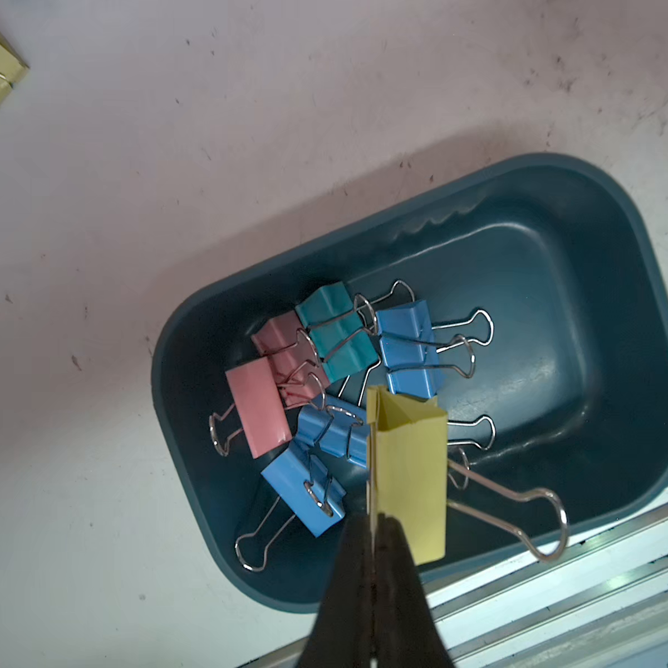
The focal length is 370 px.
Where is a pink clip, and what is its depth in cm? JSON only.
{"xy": [290, 351], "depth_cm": 21.7}
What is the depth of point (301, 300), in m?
0.240
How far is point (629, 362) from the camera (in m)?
0.194
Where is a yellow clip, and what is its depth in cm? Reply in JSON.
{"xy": [409, 423], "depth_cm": 11.4}
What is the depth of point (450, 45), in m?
0.222
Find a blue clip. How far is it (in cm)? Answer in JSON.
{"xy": [298, 476], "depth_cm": 21.7}
